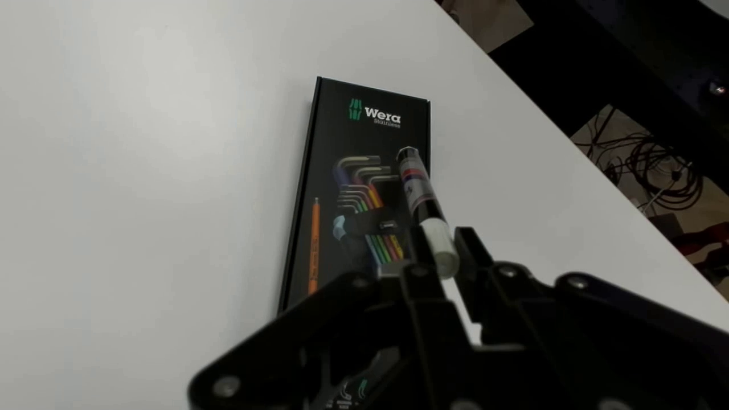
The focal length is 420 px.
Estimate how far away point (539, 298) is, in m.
0.107
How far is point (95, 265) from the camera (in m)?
0.269
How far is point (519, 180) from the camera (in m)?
0.382
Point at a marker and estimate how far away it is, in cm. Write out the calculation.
Position in the image: (426, 212)
Edges: (412, 218), (439, 207)
Size in pixels = √((439 − 412)² + (218 − 207)²) = 29 px
Actual size ≈ 1.4 cm
Depth = focal length × actual size / size in pixels = 420 × 1.4 / 29 = 20.3 cm
